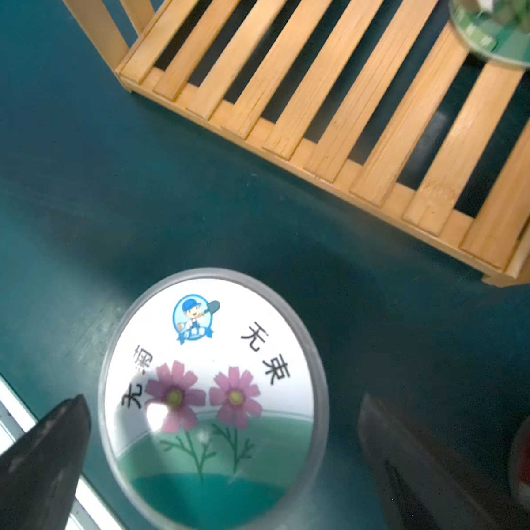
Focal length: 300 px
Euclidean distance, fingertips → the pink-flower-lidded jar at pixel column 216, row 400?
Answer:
About 0.7cm from the pink-flower-lidded jar at pixel column 216, row 400.
